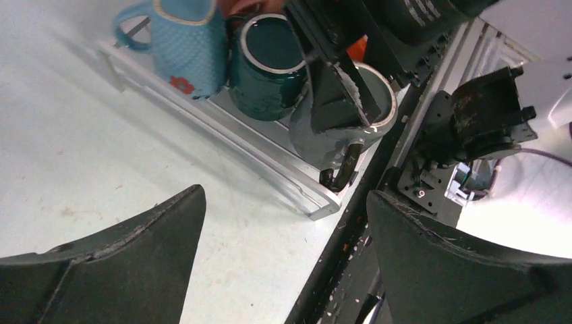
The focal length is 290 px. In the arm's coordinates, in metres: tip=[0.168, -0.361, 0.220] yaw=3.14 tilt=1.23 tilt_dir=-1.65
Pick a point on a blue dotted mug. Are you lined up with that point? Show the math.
Blue dotted mug: pixel (187, 47)
Going straight down, the gripper lands at: (248, 236)
Error right in the image ≈ -0.071 m
Error up in the image ≈ 0.152 m
Image right, in the arm's axes = (cos(yaw), sin(yaw)) = (cos(3.14), sin(3.14)) = (-1.000, 0.002)
Image up, in the arm's axes = (-sin(yaw), cos(yaw)) = (-0.002, -1.000)
Move = error right · image right + error up · image up = -0.071 · (-1.000, 0.002) + 0.152 · (-0.002, -1.000) = (0.071, -0.152) m
Target = tip + move = (0.168, -0.361) + (0.071, -0.152) = (0.239, -0.513) m
Length of the move = √(0.071² + (-0.152)²) = 0.168 m
Lined up (within 0.02 m)? 0.168 ≥ 0.02, so no
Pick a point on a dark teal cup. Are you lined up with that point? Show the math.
Dark teal cup: pixel (267, 73)
Going straight down, the gripper lands at: (248, 236)
Error right in the image ≈ 0.002 m
Error up in the image ≈ 0.136 m
Image right, in the arm's axes = (cos(yaw), sin(yaw)) = (cos(3.14), sin(3.14)) = (-1.000, 0.002)
Image up, in the arm's axes = (-sin(yaw), cos(yaw)) = (-0.002, -1.000)
Move = error right · image right + error up · image up = 0.002 · (-1.000, 0.002) + 0.136 · (-0.002, -1.000) = (-0.002, -0.136) m
Target = tip + move = (0.168, -0.361) + (-0.002, -0.136) = (0.166, -0.497) m
Length of the move = √((-0.002)² + (-0.136)²) = 0.136 m
Lined up (within 0.02 m)? 0.136 ≥ 0.02, so no
